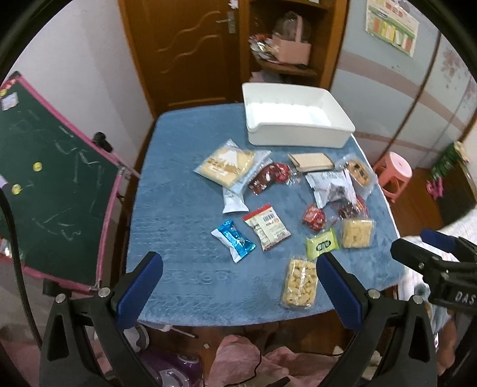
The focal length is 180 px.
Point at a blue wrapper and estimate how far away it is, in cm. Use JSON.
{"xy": [234, 240], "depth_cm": 34.6}
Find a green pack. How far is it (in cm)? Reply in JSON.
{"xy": [323, 245], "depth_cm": 33.3}
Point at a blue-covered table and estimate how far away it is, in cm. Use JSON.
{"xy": [179, 208], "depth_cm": 40.3}
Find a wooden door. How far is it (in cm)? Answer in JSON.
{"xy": [185, 51], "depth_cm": 101.0}
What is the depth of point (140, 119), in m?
1.304
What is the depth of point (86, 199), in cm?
47.2
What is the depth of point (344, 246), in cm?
33.0
